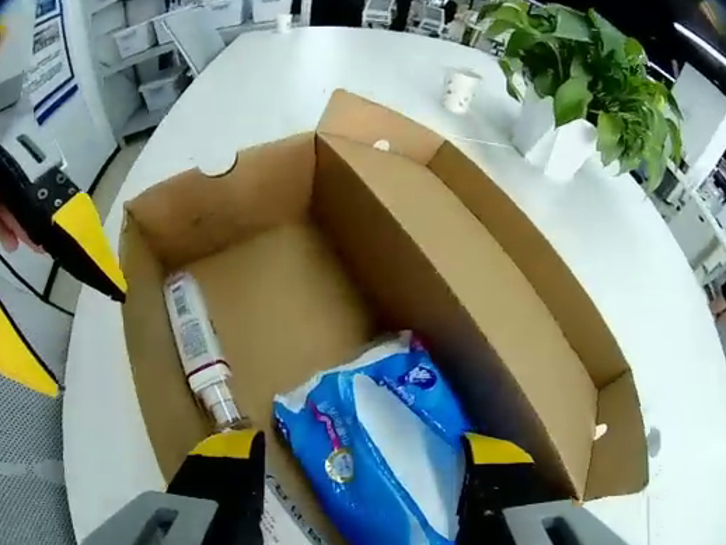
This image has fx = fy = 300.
What's the distance to point (x=331, y=331) from the camera position? Use millimetres. Leave out the unit.
Answer: 213
What's the depth to point (x=534, y=350)? Use millimetres. Leave out the unit.
Answer: 153
Work out how far point (x=557, y=95) is from the camera's viewpoint. Use millimetres. Leave out the unit.
Answer: 245
Of point (x=418, y=175) and point (x=393, y=234), which is a longer way from the camera?
Answer: point (x=418, y=175)
From this vantage point, how far off is point (x=136, y=168)? Use millimetres. Leave out the unit.
Answer: 304
Would you say point (x=394, y=264) lies more than 90 mm from where the camera is?
Answer: Yep
In three-dimensional space, how far apart are point (x=393, y=234) and point (x=331, y=331)? Use millimetres. Leave out the unit.
Answer: 87
